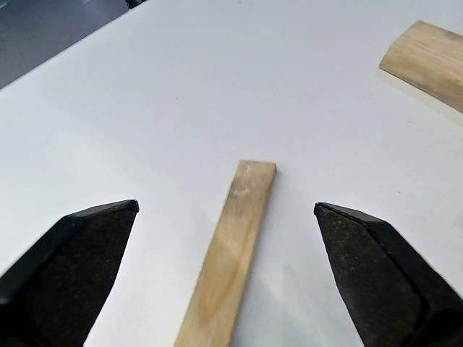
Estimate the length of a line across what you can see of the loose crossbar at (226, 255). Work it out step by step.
True size ≈ 2.6 cm
Opposite edges: (207, 249), (251, 264)
Size in the image = √((251 − 207)² + (264 − 249)²) = 46 px
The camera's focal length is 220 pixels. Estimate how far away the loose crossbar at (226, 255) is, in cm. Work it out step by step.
Depth = focal length × true size ÷ size in the image = 220 × 2.6 ÷ 46 = 12.4 cm
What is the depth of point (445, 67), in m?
0.130
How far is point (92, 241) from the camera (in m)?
0.069
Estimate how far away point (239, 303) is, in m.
0.110
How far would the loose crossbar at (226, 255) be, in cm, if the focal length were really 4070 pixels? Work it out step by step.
Depth = focal length × true size ÷ size in the image = 4070 × 2.6 ÷ 46 = 230.0 cm
